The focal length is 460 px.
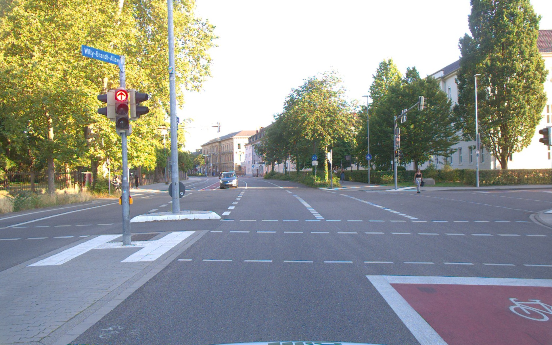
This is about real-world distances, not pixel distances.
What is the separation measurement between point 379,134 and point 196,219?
33484 millimetres

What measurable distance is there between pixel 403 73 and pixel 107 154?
35349 millimetres

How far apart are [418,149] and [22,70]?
3379 cm

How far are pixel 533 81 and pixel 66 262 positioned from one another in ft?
132

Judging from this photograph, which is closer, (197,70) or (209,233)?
(209,233)

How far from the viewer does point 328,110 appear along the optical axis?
47.0 metres

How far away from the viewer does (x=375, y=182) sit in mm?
47919

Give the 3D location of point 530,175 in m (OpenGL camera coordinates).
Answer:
(20.36, -0.45, -37.80)

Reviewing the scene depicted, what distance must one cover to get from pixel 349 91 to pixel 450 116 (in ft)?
37.5

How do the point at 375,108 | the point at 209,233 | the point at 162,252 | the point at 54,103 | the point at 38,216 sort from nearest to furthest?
the point at 162,252, the point at 209,233, the point at 38,216, the point at 54,103, the point at 375,108

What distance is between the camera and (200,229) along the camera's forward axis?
12.4 metres

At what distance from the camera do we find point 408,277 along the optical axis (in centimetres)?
685

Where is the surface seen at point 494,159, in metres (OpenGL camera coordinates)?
(24.06, 1.10, -52.20)

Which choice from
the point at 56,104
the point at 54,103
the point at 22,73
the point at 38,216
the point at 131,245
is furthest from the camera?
the point at 54,103

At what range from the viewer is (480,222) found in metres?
14.4

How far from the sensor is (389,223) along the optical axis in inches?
557

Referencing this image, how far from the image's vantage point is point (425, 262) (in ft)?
26.3

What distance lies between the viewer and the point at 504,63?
1540 inches

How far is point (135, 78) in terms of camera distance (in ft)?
119

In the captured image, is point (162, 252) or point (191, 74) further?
point (191, 74)

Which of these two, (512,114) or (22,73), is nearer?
(22,73)

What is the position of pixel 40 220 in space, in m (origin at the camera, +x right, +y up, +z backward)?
(-8.95, -1.82, -17.29)

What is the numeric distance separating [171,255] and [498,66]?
124ft
